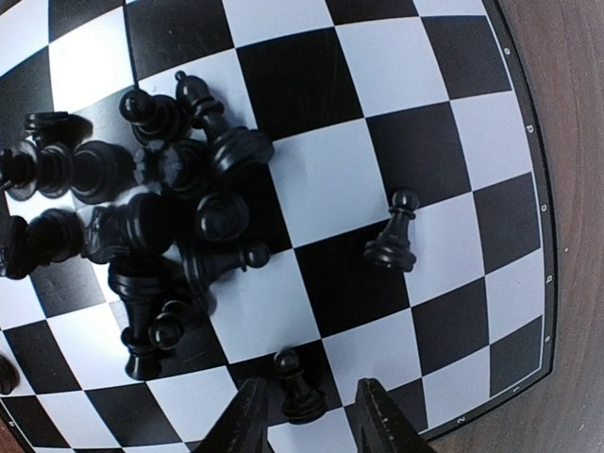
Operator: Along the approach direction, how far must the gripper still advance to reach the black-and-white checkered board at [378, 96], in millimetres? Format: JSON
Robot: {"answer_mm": 37}
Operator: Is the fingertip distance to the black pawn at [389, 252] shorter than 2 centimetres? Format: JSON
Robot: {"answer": false}
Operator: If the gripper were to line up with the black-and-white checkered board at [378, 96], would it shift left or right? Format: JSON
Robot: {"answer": "right"}
